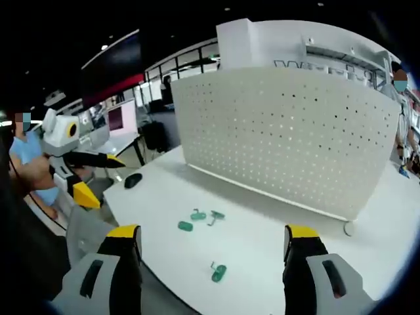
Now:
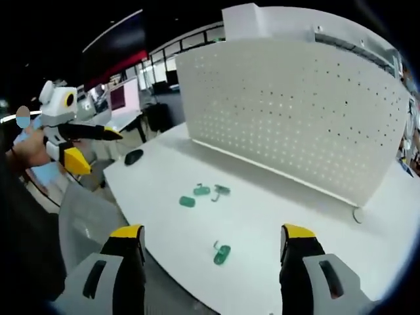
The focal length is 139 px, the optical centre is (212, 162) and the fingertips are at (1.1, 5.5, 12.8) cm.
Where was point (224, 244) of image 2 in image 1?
[220, 264]
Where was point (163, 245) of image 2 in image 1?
[164, 265]
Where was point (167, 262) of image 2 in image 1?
[166, 276]
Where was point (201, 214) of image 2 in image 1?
[198, 238]
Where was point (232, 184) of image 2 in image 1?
[227, 210]
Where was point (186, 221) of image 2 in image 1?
[184, 244]
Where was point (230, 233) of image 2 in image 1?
[225, 254]
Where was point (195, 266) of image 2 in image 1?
[194, 284]
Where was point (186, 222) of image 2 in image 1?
[184, 245]
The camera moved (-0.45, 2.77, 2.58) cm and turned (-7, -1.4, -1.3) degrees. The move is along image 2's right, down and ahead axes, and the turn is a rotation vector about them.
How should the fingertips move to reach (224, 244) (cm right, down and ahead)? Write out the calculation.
Match in image 1: (220, 264)
Lens distortion: too large to triangulate
Depth by eye ≈ 24.3 cm
Right of the camera ≈ 2.4 cm
Down from the camera ≈ 16.5 cm
From the fingertips = (right, down, depth) - fingertips = (2.4, 16.5, 24.3) - (1.1, 5.5, 12.8) = (1.3, 11.0, 11.5) cm
Between the fingers? no
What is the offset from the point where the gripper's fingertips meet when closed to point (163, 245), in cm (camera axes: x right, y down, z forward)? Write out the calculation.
Match in image 1: (164, 265)
Lens distortion: too large to triangulate
Depth by eye ≈ 24.6 cm
Right of the camera ≈ -10.4 cm
Down from the camera ≈ 17.8 cm
From the fingertips = (right, down, depth) - fingertips = (-10.4, 17.8, 24.6) - (1.1, 5.5, 12.8) = (-11.5, 12.3, 11.8) cm
Between the fingers? no
